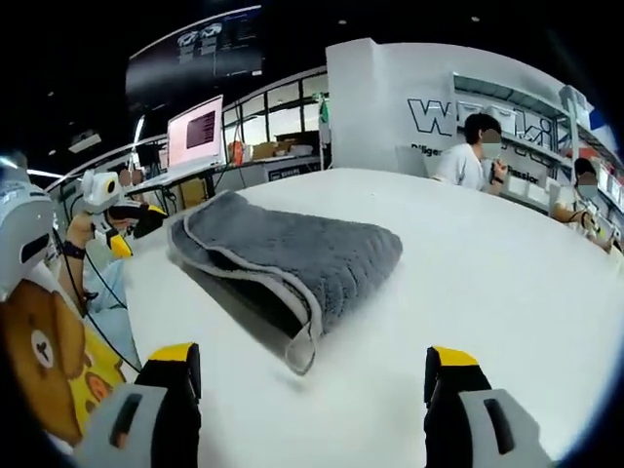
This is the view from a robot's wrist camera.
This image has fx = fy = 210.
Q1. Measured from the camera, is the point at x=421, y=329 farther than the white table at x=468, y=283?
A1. no

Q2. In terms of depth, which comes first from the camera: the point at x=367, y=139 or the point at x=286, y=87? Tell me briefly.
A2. The point at x=367, y=139.

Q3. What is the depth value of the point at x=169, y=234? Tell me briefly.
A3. Around 289 mm.

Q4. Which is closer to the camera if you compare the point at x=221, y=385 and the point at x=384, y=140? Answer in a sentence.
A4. Pretty sure it's the point at x=221, y=385.

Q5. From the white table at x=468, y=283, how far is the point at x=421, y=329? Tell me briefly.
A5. Approximately 111 mm.

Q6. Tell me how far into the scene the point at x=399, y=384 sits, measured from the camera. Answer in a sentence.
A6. The depth is 118 mm.

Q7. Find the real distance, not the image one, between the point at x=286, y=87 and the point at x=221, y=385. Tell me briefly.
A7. Roughly 4663 mm in a straight line.

